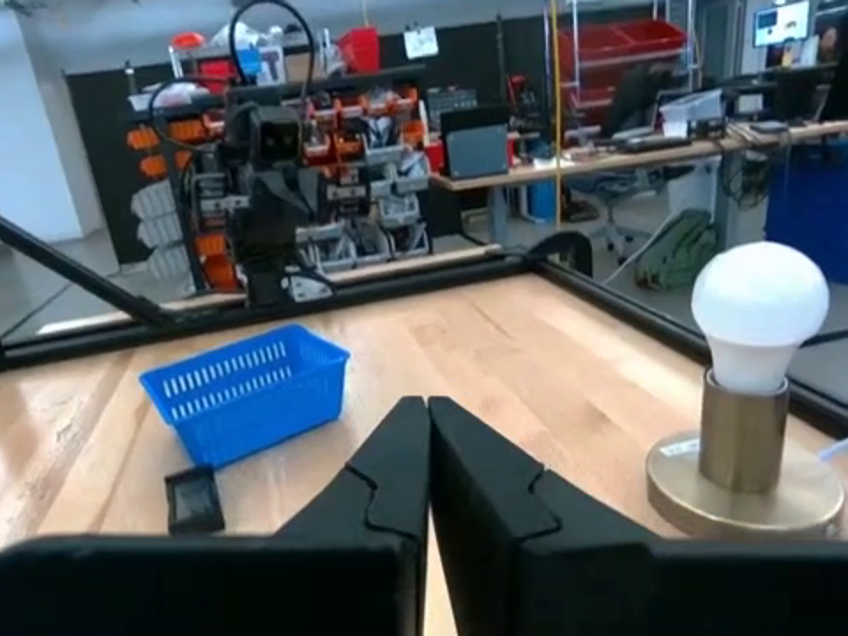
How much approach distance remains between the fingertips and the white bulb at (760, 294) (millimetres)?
The white bulb at (760, 294) is 165 millimetres ahead.

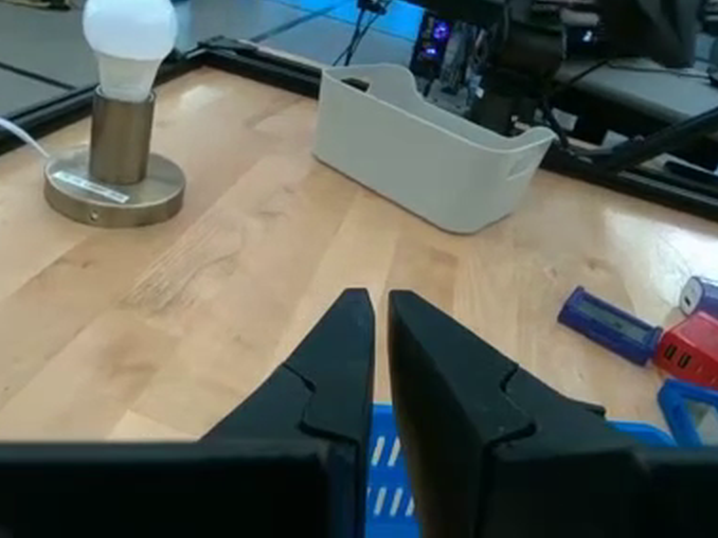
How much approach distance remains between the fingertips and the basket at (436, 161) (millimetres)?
The basket at (436, 161) is 391 millimetres ahead.

